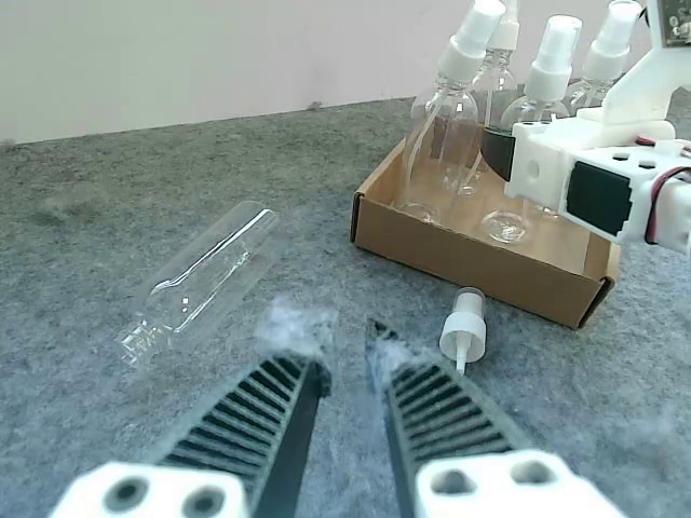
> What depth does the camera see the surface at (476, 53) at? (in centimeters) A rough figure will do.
27 centimeters.
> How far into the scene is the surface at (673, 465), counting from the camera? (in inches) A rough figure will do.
9 inches.
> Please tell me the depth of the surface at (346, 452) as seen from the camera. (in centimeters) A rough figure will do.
22 centimeters.
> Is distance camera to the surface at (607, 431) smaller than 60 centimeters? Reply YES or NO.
YES.
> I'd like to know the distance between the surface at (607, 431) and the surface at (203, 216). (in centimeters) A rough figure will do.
27 centimeters.
